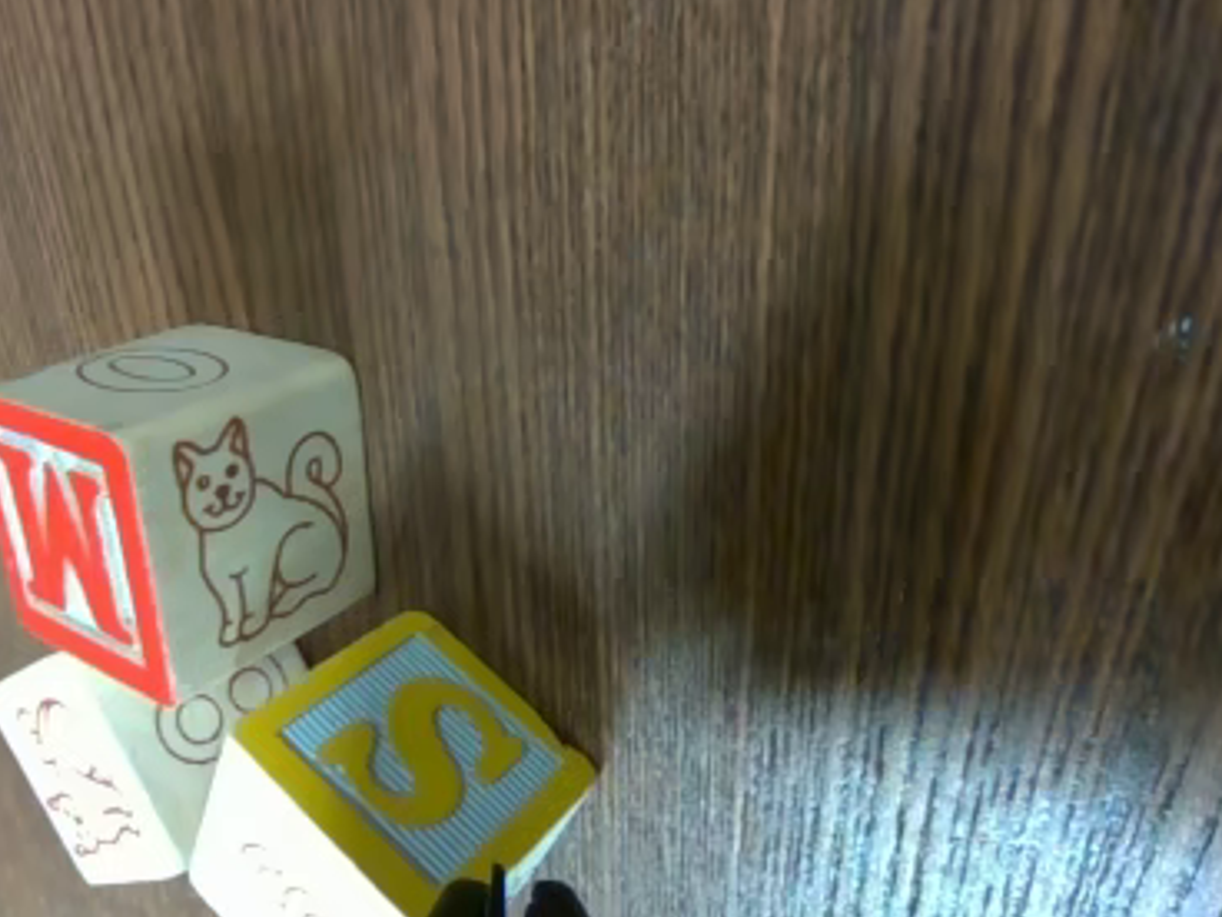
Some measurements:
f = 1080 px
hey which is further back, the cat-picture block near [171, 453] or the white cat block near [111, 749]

When the cat-picture block near [171, 453] and the white cat block near [111, 749] are compared by camera distance, the farther is the white cat block.

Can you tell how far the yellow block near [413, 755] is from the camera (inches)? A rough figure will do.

The yellow block near [413, 755] has a depth from the camera of 4 in.

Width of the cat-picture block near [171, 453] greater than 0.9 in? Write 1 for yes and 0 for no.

1

